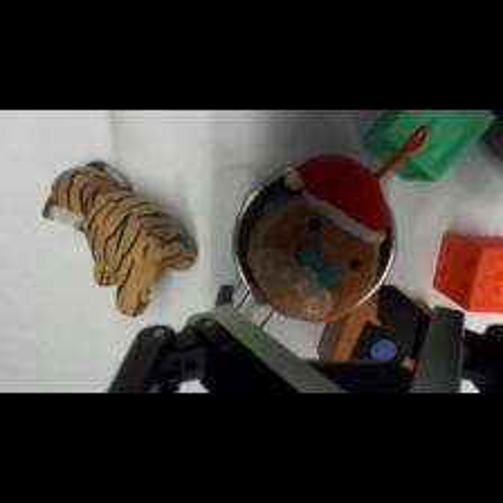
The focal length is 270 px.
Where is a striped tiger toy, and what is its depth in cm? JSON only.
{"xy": [129, 239], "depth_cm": 20.7}
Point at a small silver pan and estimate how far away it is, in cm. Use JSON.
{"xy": [272, 191], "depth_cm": 21.6}
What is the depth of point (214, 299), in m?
0.295
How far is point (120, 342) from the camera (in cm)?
31.7
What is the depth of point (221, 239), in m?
0.276
